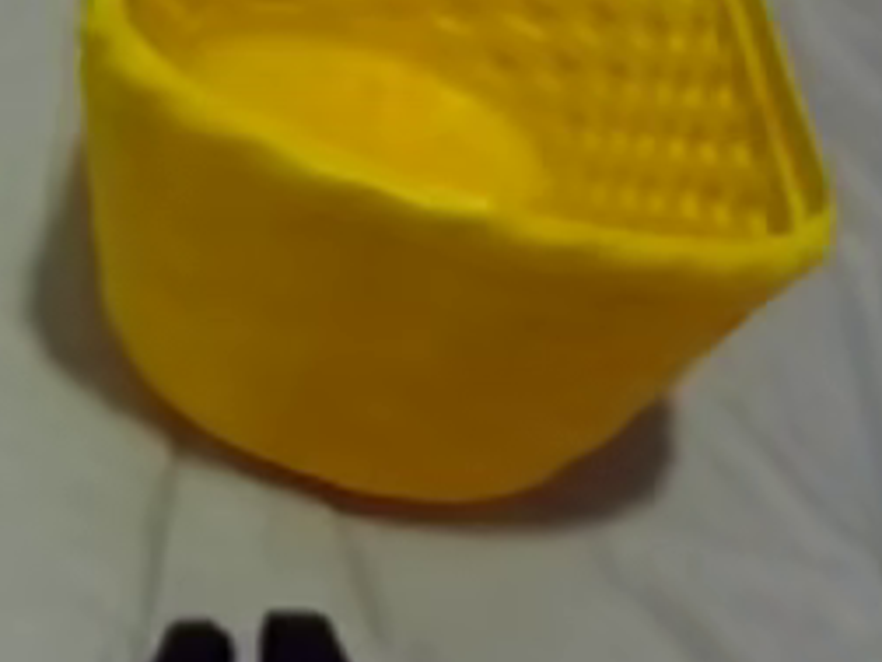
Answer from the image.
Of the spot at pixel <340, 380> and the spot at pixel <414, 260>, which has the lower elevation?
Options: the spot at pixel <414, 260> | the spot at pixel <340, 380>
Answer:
the spot at pixel <340, 380>
